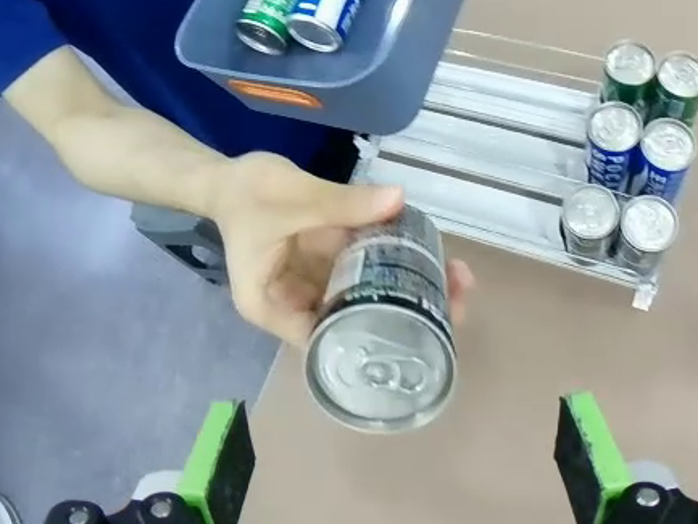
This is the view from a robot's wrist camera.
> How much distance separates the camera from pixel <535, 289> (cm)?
~60.8 cm.
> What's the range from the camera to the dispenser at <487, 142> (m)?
~0.665 m.
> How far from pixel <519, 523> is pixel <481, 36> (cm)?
~59.3 cm.
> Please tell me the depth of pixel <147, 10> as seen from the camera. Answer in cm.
~52.8 cm.
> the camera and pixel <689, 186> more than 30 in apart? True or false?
False.
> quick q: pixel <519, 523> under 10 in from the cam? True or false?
False.
